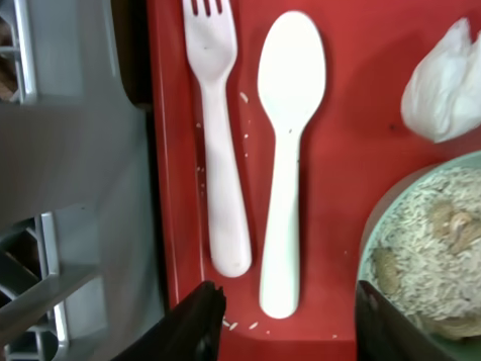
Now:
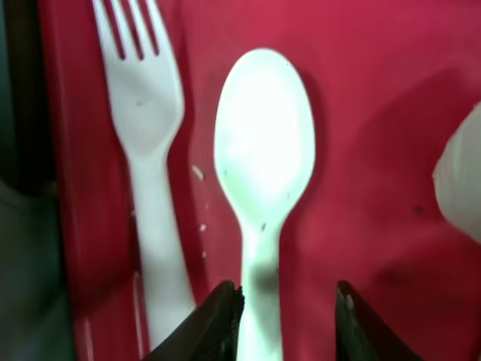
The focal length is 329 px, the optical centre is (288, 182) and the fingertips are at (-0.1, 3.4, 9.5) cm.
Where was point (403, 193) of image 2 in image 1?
[382, 115]
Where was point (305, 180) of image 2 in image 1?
[318, 103]
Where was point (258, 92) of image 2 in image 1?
[291, 42]
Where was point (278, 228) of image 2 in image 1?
[300, 133]
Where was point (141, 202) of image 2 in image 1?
[207, 115]
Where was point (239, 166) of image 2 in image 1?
[275, 91]
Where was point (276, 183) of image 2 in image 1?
[299, 104]
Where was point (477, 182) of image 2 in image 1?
[423, 96]
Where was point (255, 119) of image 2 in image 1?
[287, 60]
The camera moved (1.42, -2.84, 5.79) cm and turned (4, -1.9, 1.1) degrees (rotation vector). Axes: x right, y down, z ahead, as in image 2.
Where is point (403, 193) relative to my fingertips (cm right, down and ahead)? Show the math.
Same point in image 1: (382, 115)
Lens distortion: small
Without the rotation = (382, 115) rotated by (-4, 1.9, -1.1) degrees = (392, 136)
Disparity in y = 136 - 193 = -57 px
Pixels from centre = 136 - 182 = -46 px
Depth = (focal length * move down - pixels from centre * move ahead) / disparity = (329 * (-2.84) - (-46) * 5.79) / (-57) = (-934.36 - (-266.34)) / (-57) = -668.02 / (-57) = 11.7 cm
Right of the camera = (x - centre x) * depth / focal length = (403 - 288) * 11.7 / 329 = 4.1 cm
Down from the camera = (y - centre y) * depth / focal length = (193 - 182) * 11.7 / 329 = 0.4 cm
Offset = (right, down, depth) - fingertips = (4.1, 0.4, 11.7) - (-0.1, 3.4, 9.5) = (4.2, -3.0, 2.2) cm
Would the fingertips close on that exact spot? no
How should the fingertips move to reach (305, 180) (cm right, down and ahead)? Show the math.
Same point in image 1: (318, 103)
Lens distortion: small
Without the rotation = (318, 103) rotated by (-4, 1.9, -1.1) degrees = (327, 126)
Disparity in y = 126 - 180 = -54 px
Pixels from centre = 126 - 182 = -56 px
Depth = (focal length * move down - pixels from centre * move ahead) / disparity = (329 * (-2.84) - (-56) * 5.79) / (-54) = (-934.36 - (-324.24)) / (-54) = -610.12 / (-54) = 11.3 cm
Right of the camera = (x - centre x) * depth / focal length = (305 - 288) * 11.3 / 329 = 0.6 cm
Down from the camera = (y - centre y) * depth / focal length = (180 - 182) * 11.3 / 329 = -0.1 cm
Offset = (right, down, depth) - fingertips = (0.6, -0.1, 11.3) - (-0.1, 3.4, 9.5) = (0.7, -3.5, 1.8) cm
Would the fingertips close on that exact spot? no
